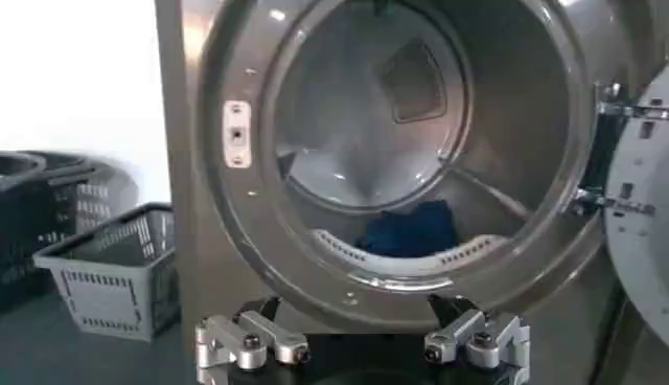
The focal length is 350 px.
Input: What's the depth of the clothes in this frame in millimetres? Return JSON.
Output: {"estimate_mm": 114}
